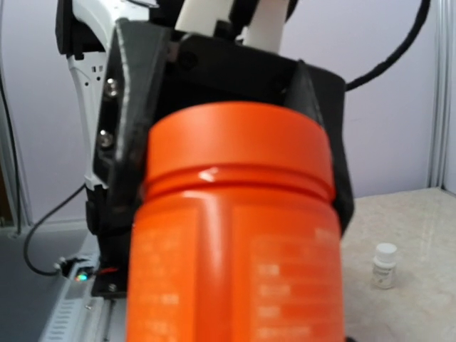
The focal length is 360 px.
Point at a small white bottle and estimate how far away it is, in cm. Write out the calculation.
Pixel: (384, 265)
Endpoints: (372, 265), (395, 266)
Size in pixels = √((395 - 372)² + (266 - 265)²) = 23 px
Actual size ≈ 3.2 cm
Distance from the camera = focal length × actual size / size in pixels = 360 × 3.2 / 23 = 50.1 cm
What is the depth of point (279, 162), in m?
0.073
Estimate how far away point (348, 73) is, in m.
0.792
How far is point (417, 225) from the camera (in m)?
0.662
